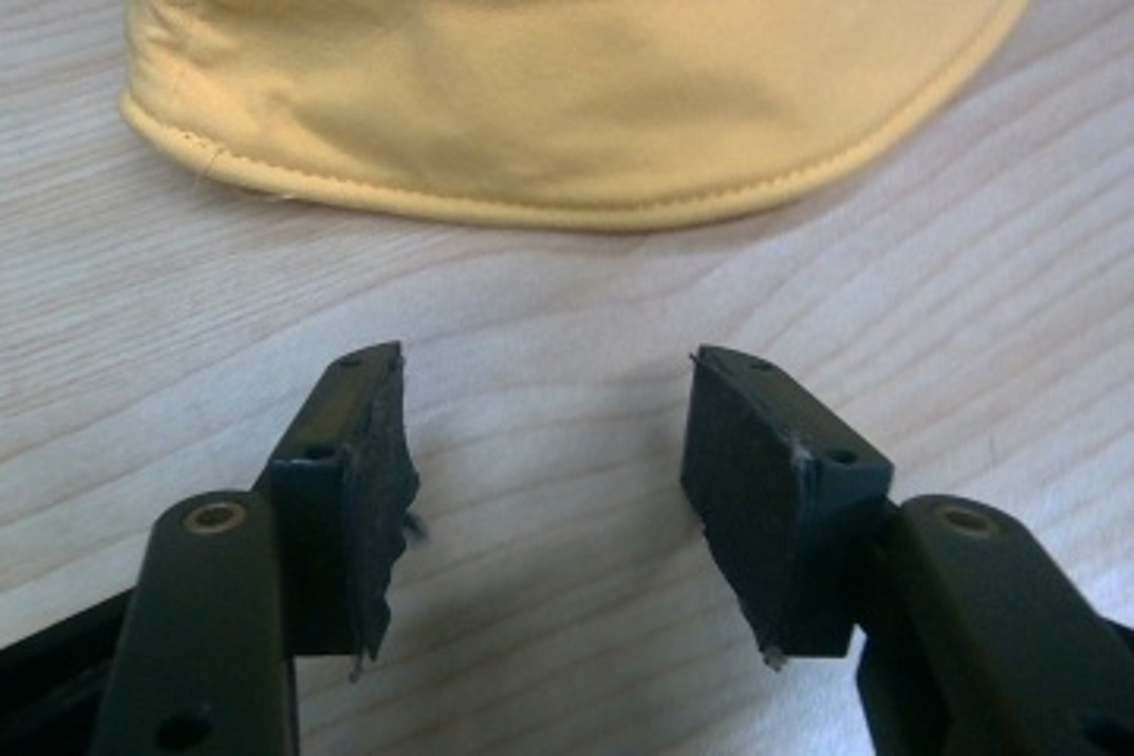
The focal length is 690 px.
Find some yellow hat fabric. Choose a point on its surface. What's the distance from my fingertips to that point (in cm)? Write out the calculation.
Where the fingertips would meet: pixel (543, 423), depth: about 11.4 cm
Yellow hat fabric: pixel (581, 114), depth: about 10.9 cm
Ahead = object depth - fingertip depth = 10.9 - 11.4 = -0.5 cm
Right of the fingertips: about 0.6 cm
Down from the fingertips: about -5.0 cm
Straight-line distance = sqrt(ahead^2 + right^2 + down^2) = sqrt((-0.5)^2 + 0.6^2 + (-5.0)^2) = 5.1 cm
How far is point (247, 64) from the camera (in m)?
0.112
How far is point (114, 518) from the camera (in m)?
0.114
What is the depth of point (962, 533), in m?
0.065
